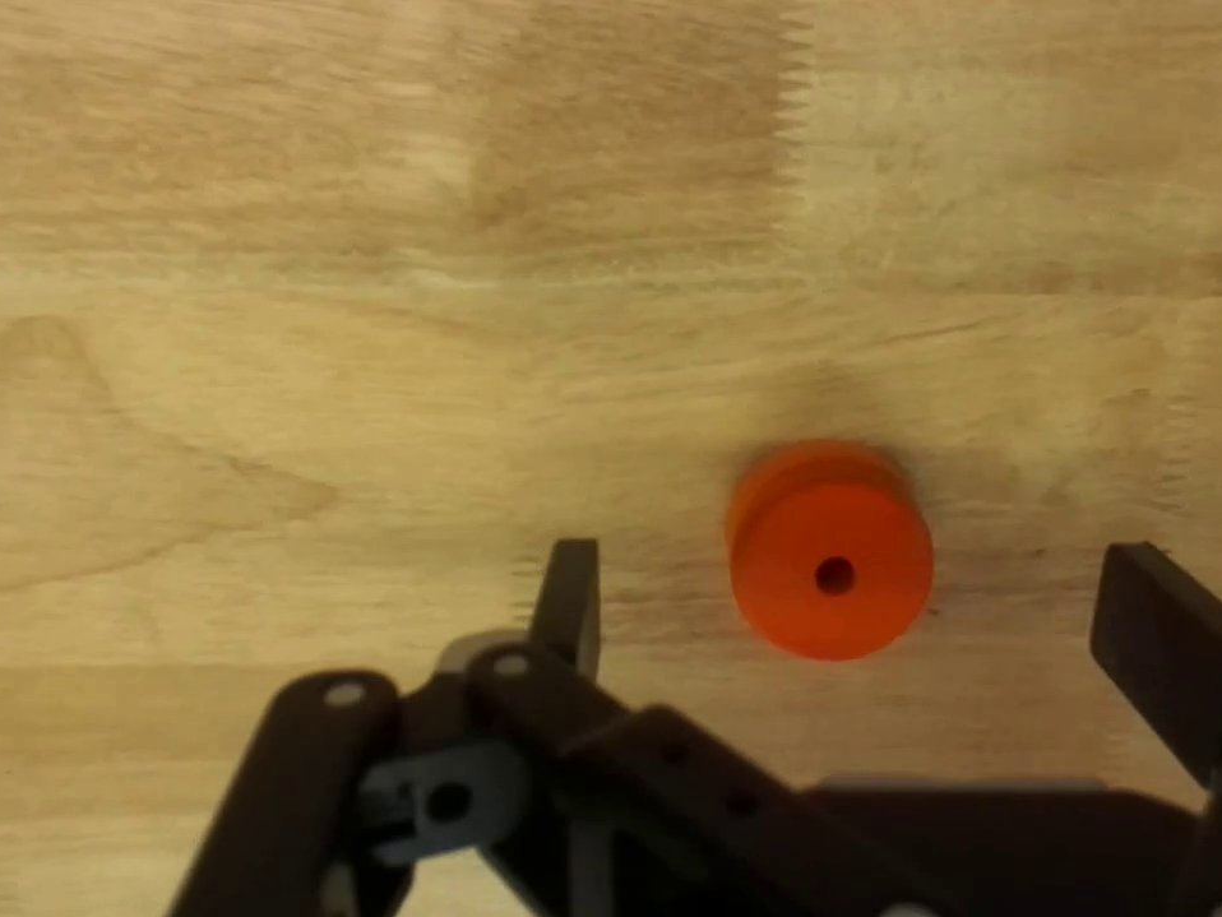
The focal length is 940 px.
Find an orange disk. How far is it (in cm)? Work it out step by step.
Pixel: (832, 537)
Endpoints: (821, 439), (838, 661)
Size in pixels = √((838 - 821)² + (661 - 439)²) = 223 px
Actual size ≈ 4.1 cm
Depth = focal length · actual size / size in pixels = 940 · 4.1 / 223 = 17.3 cm
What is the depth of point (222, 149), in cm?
16.2
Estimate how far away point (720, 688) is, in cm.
19.6
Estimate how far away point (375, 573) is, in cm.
18.5
